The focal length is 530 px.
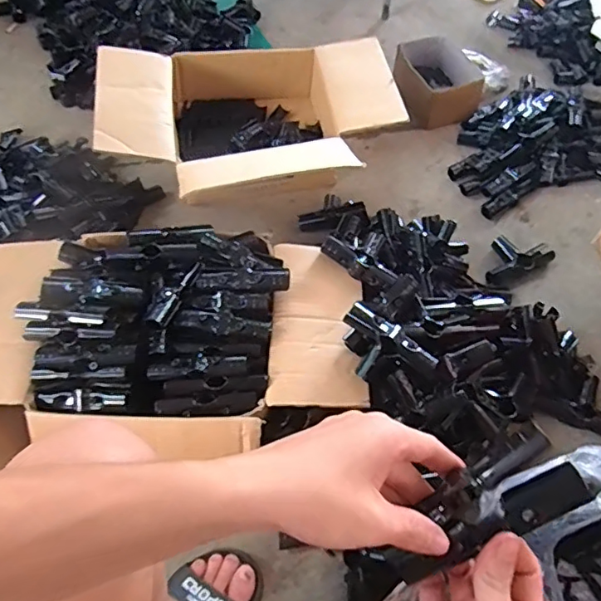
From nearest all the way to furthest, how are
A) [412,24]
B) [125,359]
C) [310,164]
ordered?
[125,359] → [310,164] → [412,24]

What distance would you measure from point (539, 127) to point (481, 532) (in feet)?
3.214

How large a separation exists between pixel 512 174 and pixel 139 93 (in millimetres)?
743

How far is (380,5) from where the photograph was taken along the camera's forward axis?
4.618ft

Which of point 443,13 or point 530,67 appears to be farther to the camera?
point 443,13

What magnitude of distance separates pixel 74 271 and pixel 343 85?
0.625 m

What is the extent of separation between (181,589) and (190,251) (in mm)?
437

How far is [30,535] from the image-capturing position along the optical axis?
0.291 metres

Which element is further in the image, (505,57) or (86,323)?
(505,57)

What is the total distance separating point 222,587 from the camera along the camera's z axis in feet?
2.283

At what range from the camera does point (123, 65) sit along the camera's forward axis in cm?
99.3

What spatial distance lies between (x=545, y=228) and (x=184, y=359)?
2.450 feet

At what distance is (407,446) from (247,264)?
0.482 metres

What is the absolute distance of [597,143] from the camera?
110.3 centimetres

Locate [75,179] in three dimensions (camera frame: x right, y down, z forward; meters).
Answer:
(-0.440, -0.237, 1.035)

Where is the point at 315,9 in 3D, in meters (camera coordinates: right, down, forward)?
(0.049, -0.934, 1.649)

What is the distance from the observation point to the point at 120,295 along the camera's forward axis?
0.732 meters

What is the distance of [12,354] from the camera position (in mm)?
743

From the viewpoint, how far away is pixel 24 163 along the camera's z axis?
1.056 m

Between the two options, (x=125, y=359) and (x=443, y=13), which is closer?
(x=125, y=359)

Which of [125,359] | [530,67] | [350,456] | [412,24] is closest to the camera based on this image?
[350,456]

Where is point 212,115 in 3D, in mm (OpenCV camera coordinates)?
(-191, -404, 1142)

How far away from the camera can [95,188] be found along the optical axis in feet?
3.306
